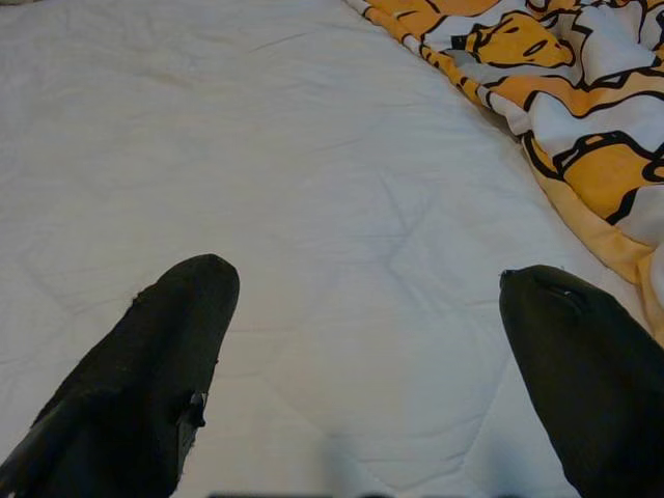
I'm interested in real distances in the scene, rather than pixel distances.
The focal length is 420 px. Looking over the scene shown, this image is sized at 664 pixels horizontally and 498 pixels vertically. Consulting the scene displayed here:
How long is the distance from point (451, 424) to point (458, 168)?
0.213 metres

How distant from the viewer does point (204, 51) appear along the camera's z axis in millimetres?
595

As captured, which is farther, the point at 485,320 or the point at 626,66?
the point at 626,66

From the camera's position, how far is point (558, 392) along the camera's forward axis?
0.256 feet

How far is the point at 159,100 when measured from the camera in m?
0.506

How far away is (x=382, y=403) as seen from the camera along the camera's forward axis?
234 mm

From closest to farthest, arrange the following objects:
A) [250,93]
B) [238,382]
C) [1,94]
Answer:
[238,382], [250,93], [1,94]

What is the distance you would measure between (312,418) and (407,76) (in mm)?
390

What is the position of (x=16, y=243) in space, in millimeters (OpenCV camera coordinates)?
(-268, -5, 351)

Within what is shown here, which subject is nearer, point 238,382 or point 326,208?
point 238,382

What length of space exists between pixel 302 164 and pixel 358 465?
25.6 centimetres

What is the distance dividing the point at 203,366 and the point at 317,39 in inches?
22.88

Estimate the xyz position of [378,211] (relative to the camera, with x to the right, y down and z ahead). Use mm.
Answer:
(32, -30, 332)

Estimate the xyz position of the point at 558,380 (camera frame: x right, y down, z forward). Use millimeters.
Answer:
(41, 24, 78)

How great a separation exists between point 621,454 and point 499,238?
0.833 ft

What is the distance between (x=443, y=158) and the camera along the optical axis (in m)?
0.369

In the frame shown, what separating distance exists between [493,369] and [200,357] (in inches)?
8.06

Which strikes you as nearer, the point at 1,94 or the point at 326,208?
the point at 326,208

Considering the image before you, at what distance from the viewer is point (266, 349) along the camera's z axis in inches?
10.27

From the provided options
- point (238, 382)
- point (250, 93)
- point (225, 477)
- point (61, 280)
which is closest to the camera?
point (225, 477)

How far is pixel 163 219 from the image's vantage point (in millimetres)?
354

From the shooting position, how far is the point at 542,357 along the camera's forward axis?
83 mm

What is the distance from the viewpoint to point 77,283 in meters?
0.313
